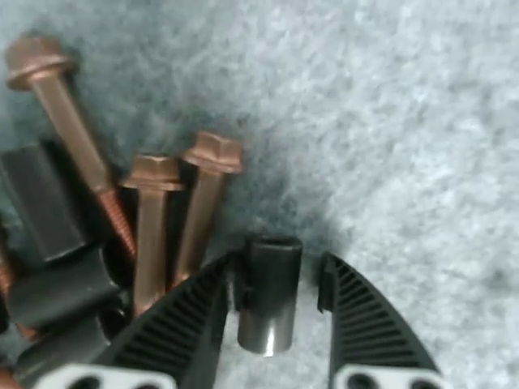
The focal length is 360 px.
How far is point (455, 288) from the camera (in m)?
0.118
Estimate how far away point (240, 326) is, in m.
0.113
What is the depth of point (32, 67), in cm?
10.2
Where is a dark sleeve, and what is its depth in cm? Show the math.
Position in the image: (268, 301)
Edges: (263, 355), (274, 238)
Span in the image = √((274 − 263)² + (355 − 238)²) = 118 px
Actual span ≈ 3.5 cm
Depth = focal length × actual span / span in the image = 360 × 3.5 / 118 = 10.7 cm
